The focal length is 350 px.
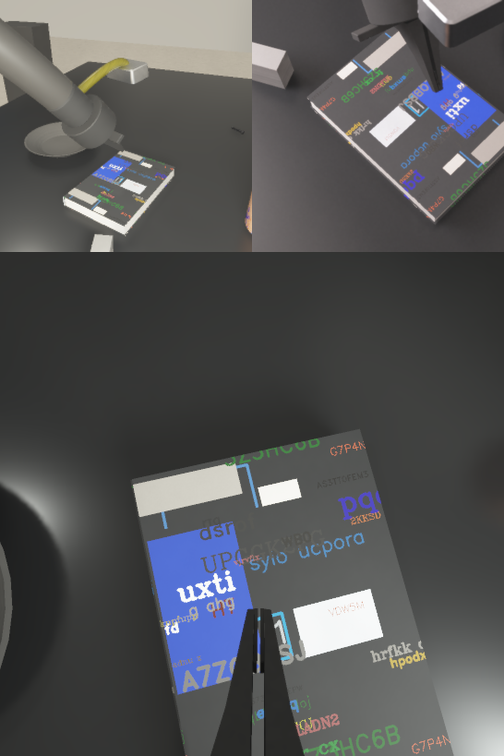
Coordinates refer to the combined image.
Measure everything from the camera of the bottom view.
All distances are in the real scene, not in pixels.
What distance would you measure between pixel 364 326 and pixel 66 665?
0.25m

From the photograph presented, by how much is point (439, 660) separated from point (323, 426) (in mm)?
140

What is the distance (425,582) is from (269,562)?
9.0 centimetres

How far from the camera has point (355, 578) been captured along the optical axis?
0.17 meters

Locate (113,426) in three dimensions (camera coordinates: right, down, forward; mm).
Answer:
(-77, -43, 192)

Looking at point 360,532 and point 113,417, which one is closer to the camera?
point 360,532

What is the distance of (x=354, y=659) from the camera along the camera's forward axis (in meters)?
0.16

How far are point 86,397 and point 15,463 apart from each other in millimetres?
52

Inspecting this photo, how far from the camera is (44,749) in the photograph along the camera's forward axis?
171 mm

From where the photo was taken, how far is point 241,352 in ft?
0.66

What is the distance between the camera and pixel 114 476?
18.9 cm

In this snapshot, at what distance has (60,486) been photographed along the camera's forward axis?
18.7 centimetres

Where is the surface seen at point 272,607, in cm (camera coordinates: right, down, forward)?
(1.0, 4.9, 16.4)

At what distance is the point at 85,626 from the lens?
0.18 meters

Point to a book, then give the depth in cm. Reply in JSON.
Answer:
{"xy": [316, 588], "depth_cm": 16.6}

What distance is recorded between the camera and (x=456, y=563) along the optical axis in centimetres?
19.1

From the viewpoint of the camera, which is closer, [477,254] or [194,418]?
[194,418]
